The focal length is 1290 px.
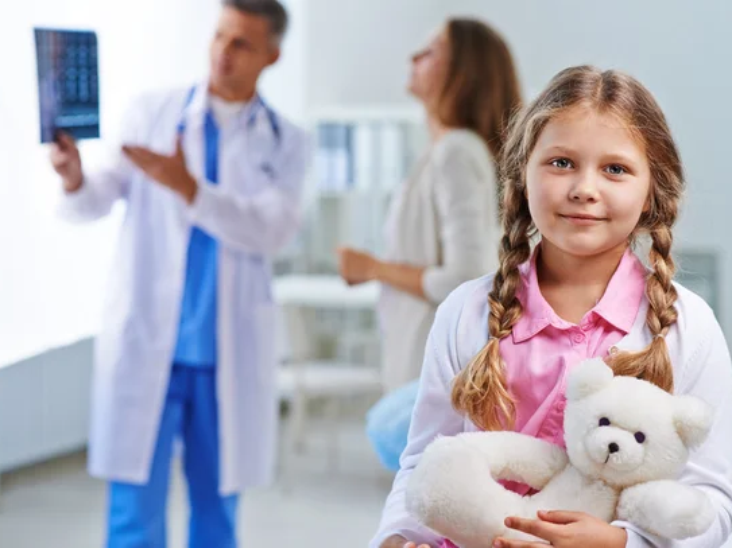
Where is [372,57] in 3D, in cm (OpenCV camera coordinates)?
(3, -96, 573)

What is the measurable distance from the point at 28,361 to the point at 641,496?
3295mm

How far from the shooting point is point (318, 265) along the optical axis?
5215 millimetres

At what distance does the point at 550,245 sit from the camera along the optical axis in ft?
3.84

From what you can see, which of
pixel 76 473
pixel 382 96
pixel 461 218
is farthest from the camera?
pixel 382 96

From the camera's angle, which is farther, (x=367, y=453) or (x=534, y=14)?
(x=534, y=14)

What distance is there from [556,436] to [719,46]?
4.98 metres

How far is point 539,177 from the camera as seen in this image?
3.61 ft

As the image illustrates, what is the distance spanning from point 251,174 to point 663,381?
1.72 meters

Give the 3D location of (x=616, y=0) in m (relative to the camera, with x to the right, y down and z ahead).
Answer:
(1.13, -1.23, 5.80)

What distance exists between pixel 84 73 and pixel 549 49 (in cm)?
382

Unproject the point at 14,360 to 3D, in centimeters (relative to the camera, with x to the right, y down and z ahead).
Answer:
(-63, 16, 232)

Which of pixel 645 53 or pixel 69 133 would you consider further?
pixel 645 53

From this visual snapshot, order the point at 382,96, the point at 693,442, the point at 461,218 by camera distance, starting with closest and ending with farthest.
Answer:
the point at 693,442 < the point at 461,218 < the point at 382,96

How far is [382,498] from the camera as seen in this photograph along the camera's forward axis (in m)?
4.01

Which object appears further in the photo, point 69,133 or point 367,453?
point 367,453

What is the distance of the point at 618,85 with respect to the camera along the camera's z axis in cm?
113

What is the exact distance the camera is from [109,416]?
101 inches

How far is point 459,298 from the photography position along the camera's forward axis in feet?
3.88

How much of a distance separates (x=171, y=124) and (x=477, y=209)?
0.69 metres

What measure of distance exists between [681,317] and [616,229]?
0.09 m

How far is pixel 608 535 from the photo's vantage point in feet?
3.28

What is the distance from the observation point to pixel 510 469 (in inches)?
41.4
